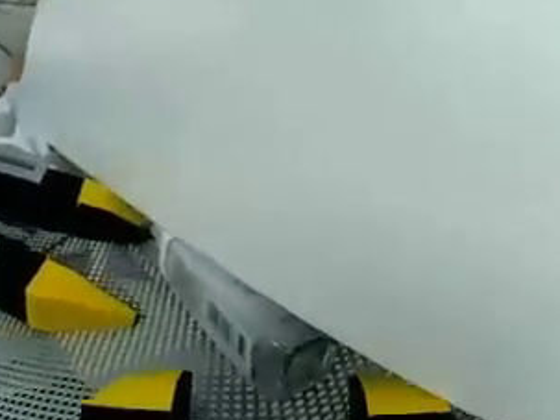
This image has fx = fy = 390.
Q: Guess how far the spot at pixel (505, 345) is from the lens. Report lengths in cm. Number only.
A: 7.3
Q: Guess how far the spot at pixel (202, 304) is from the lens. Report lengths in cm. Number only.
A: 14.0
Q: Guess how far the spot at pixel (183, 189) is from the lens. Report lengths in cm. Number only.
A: 14.9
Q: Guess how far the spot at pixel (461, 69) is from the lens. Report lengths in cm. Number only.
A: 8.0
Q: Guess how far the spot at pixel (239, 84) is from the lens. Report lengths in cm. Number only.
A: 12.8
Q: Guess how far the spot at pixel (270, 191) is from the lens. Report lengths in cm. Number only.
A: 11.9
